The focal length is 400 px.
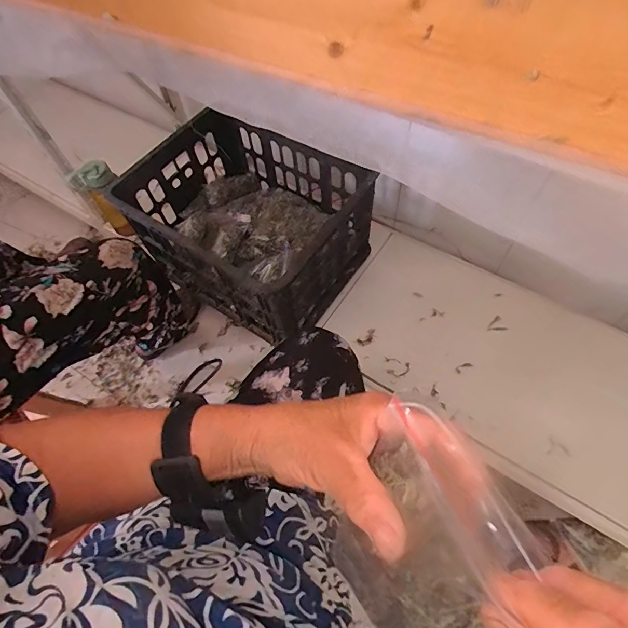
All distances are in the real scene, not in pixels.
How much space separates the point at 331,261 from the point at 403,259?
9.94 inches

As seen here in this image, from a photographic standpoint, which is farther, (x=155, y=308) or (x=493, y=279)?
(x=493, y=279)

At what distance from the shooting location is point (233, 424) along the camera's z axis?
260 mm

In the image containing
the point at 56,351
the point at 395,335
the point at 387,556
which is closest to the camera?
the point at 387,556

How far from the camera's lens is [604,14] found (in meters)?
0.170

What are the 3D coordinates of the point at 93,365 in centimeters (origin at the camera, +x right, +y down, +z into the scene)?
(-62.0, 14.4, 113.5)

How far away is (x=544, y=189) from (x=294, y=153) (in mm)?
574

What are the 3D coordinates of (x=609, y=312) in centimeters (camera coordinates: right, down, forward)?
(70.4, -0.3, 96.5)

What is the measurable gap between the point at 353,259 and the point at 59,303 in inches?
24.13

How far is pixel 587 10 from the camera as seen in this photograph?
0.561ft

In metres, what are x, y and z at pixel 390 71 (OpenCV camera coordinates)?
(0.044, -0.141, 0.236)

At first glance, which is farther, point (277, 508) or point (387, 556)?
point (277, 508)

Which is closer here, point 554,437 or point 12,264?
point 554,437

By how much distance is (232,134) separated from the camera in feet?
3.478

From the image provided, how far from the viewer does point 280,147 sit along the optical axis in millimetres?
985

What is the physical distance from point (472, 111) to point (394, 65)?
0.052 metres

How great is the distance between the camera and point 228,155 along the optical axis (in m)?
1.108

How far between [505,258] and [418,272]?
0.234 metres

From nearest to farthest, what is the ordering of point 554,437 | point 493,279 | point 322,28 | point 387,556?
point 387,556
point 322,28
point 554,437
point 493,279

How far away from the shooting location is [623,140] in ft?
0.664

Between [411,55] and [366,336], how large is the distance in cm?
71.0

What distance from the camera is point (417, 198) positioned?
3.367 feet

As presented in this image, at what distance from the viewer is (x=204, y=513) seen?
28.9 cm
